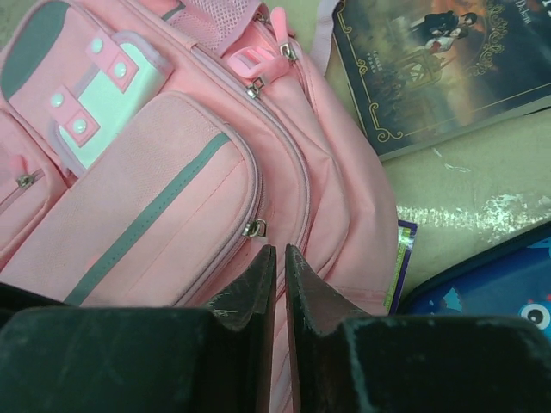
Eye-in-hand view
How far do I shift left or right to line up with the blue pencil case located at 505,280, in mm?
right 131 mm

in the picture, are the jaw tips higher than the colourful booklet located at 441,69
no

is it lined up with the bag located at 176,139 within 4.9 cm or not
no

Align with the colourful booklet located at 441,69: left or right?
right

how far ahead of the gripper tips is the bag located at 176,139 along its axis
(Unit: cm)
about 9.9 cm

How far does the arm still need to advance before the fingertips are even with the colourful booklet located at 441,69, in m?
about 0.148 m

